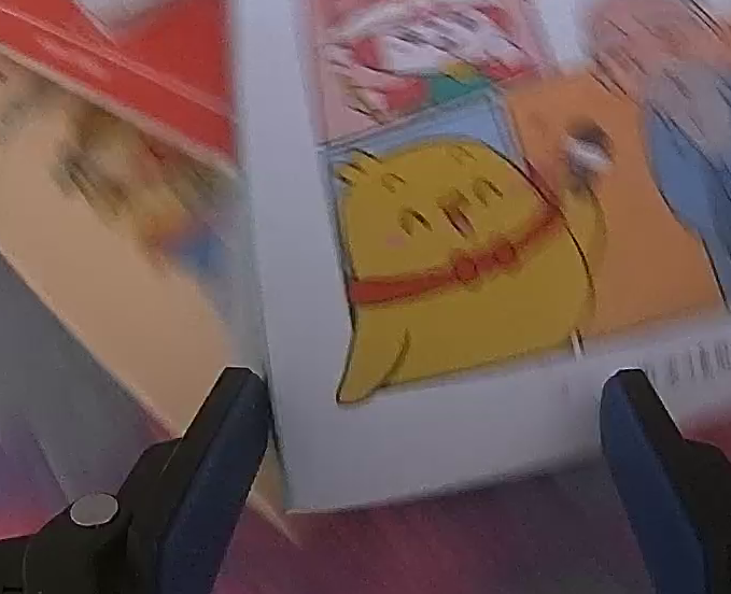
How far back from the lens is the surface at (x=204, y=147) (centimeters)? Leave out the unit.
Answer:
15.0
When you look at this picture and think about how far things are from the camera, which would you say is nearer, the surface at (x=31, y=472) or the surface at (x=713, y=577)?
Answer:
surface at (x=713, y=577)
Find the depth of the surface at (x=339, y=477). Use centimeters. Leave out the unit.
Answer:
12.5
